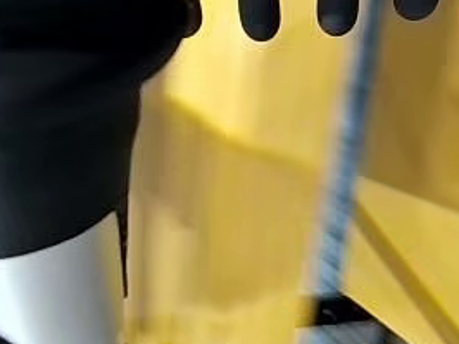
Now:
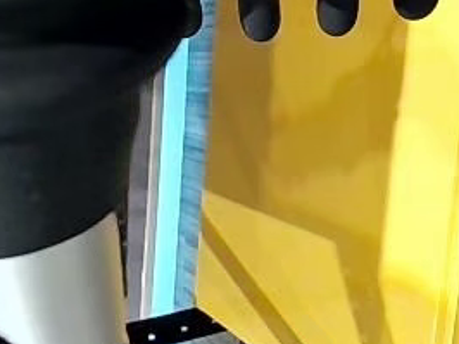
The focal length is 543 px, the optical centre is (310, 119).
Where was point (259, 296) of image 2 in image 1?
[417, 285]
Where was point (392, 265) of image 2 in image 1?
out of view
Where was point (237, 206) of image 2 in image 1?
[394, 190]
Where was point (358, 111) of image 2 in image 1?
out of view
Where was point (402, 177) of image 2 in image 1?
out of view
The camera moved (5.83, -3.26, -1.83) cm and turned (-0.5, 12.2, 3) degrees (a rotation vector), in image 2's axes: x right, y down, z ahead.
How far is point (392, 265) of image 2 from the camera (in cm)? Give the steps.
In image 1: out of view, so can't triangulate
Estimated depth ≈ 49.5 cm
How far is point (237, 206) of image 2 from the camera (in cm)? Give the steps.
In image 1: (394, 190)
Lens distortion: small
Corrected for the turn = (394, 190) rotated by (0.5, -12.2, -3) degrees = (281, 183)
Parallax in x = 281 - 237 = 44 px
Pixels from centre = 281 - 310 = -29 px
Depth = (focal length × move right - pixels from centre × move ahead) / parallax = (543 × 5.83 - (-29) × (-1.83)) / 44 = (3165.69 - 53.07) / 44 = 3112.62 / 44 = 70.7 cm
